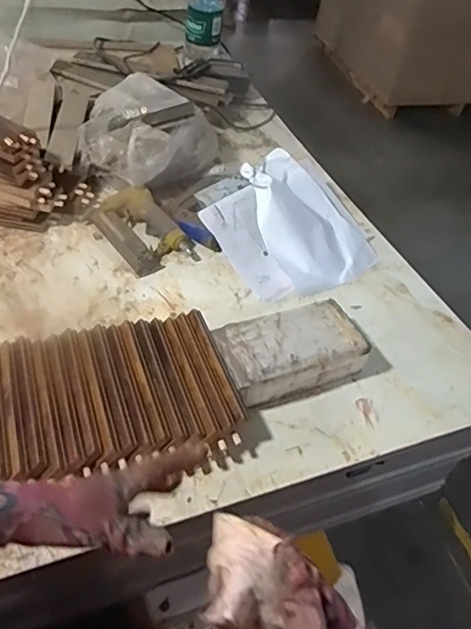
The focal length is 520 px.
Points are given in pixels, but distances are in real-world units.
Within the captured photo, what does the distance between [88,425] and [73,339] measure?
127 mm

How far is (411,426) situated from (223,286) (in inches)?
13.83

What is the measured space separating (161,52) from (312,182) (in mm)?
692

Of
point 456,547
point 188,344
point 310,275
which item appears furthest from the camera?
point 456,547

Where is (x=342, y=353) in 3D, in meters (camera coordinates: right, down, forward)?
(0.145, 0.047, 0.740)

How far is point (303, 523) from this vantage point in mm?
899

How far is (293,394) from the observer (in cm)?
75.0

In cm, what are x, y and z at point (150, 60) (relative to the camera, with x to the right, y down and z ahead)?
(-22.9, -68.4, 129.7)

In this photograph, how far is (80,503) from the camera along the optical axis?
0.42 m

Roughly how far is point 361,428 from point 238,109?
896 millimetres

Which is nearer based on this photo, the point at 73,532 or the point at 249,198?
the point at 73,532

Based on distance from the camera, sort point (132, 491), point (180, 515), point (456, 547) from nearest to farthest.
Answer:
point (132, 491) → point (180, 515) → point (456, 547)

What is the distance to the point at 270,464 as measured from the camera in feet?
2.25

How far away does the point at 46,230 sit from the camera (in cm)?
92.2

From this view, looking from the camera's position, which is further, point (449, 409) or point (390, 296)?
point (390, 296)

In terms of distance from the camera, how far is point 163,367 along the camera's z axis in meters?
0.69

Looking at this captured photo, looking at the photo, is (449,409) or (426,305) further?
(426,305)

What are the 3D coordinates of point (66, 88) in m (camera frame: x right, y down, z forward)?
(-0.400, -0.533, 1.136)

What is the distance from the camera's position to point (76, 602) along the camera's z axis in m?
0.81

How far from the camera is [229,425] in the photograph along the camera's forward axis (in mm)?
655

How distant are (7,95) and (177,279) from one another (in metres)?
0.66

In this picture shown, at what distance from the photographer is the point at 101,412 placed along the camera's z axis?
2.092 ft

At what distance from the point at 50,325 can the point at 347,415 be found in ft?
1.47
